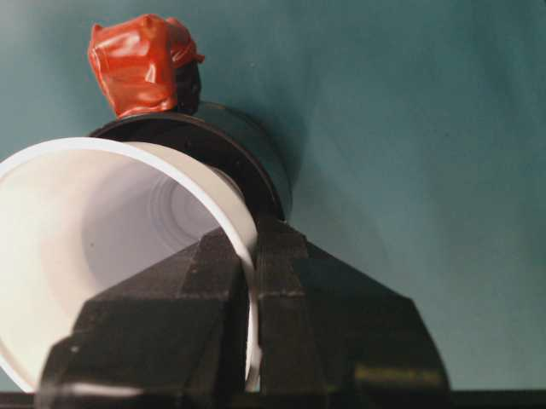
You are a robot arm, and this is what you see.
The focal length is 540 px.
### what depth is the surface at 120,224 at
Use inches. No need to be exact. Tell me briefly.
The depth of the surface at 120,224 is 6 inches.

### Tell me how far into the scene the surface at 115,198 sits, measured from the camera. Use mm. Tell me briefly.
The depth of the surface at 115,198 is 155 millimeters.

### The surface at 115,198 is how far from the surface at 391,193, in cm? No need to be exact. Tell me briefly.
Straight-line distance, the surface at 391,193 to the surface at 115,198: 11 centimeters.

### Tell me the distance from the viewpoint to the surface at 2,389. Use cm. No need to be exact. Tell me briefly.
Seen from the camera, the surface at 2,389 lies at a depth of 25 centimeters.

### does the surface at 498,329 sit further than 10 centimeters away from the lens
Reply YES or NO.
YES

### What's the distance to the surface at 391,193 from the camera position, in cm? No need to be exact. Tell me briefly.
The z-distance from the camera to the surface at 391,193 is 21 centimeters.

